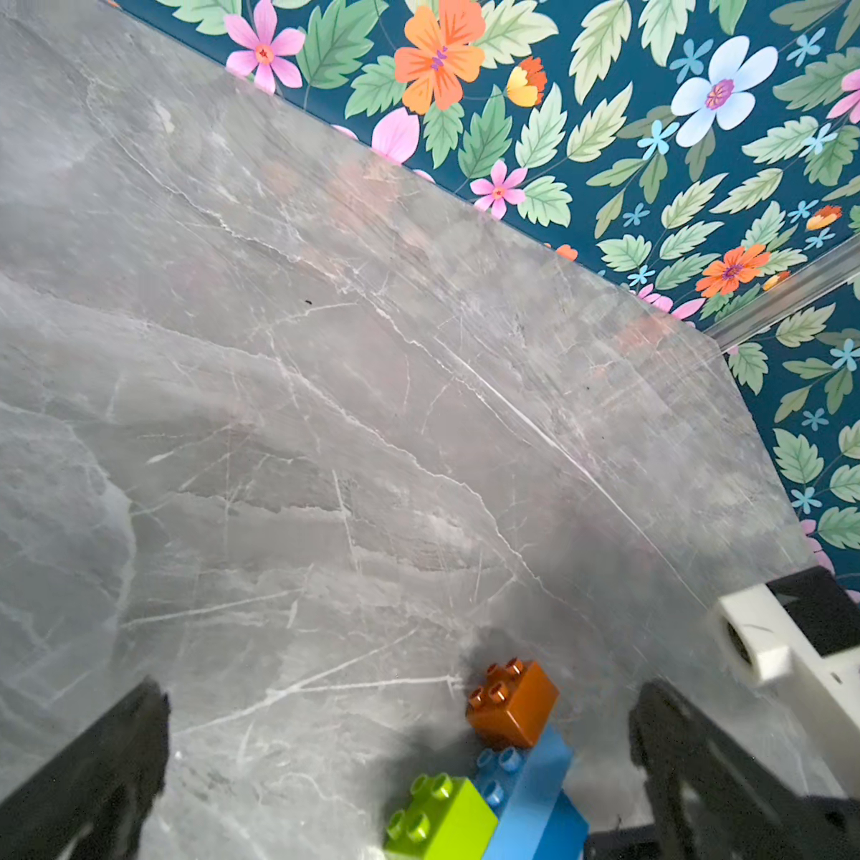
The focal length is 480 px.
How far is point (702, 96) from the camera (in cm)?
44.3
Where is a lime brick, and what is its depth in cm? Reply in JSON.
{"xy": [438, 818], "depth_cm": 18.1}
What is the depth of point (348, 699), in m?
0.21
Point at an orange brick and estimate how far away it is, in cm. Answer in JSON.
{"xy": [513, 700], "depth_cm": 21.6}
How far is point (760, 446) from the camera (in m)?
0.64
